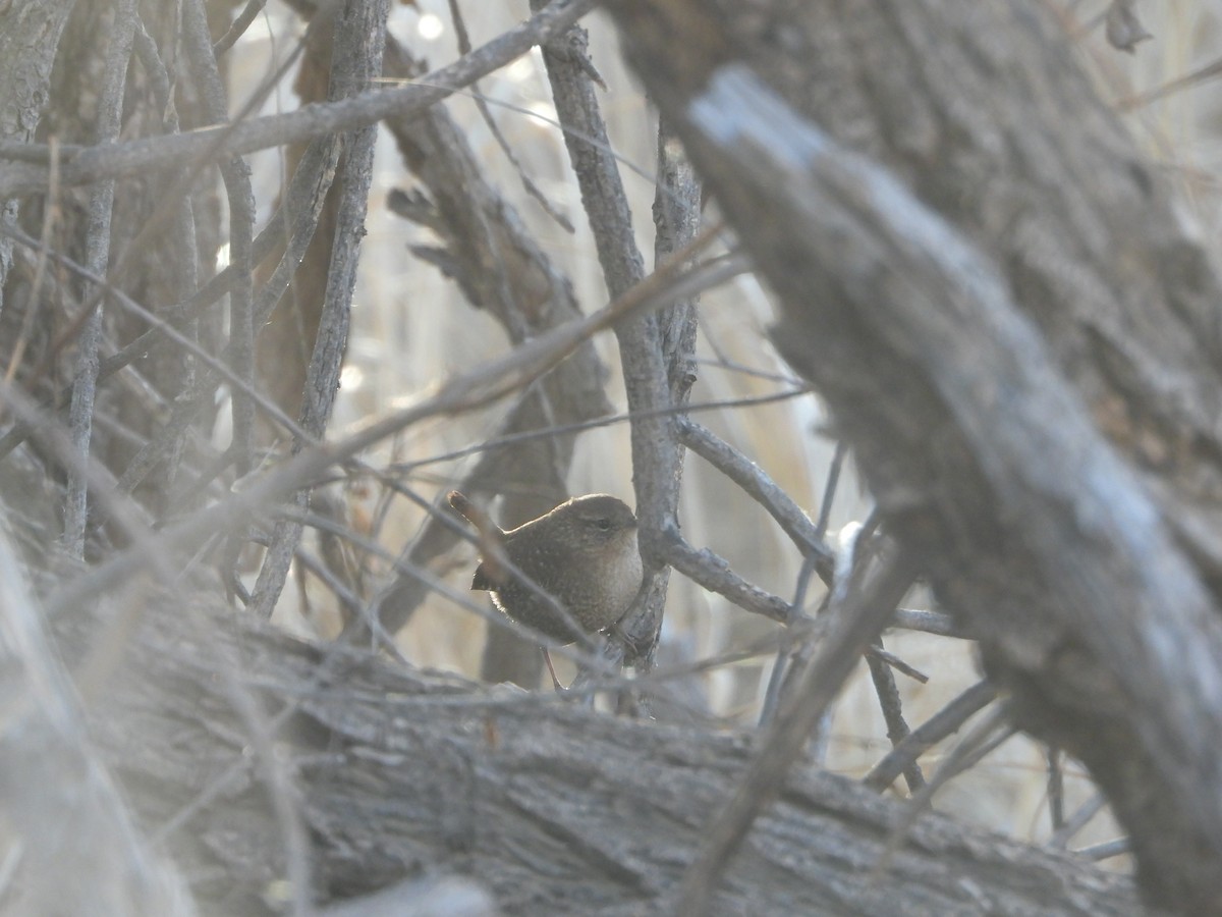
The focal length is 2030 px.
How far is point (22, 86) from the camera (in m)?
0.623
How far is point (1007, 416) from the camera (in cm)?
41.0
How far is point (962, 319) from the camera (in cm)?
41.0
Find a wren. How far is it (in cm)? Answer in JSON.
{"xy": [561, 563], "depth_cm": 87.8}
